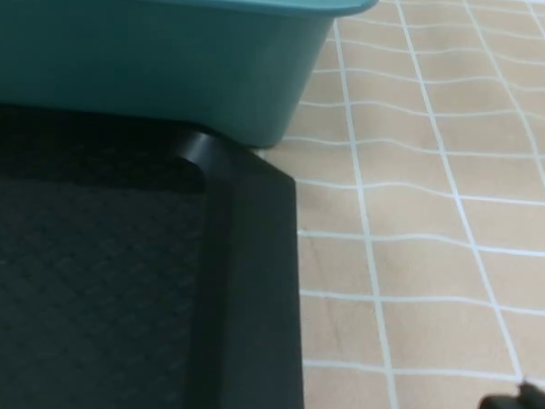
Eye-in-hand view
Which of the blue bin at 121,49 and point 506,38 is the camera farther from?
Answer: point 506,38
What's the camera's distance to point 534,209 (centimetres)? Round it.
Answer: around 40 cm
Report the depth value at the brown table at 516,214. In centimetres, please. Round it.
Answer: around 40 cm
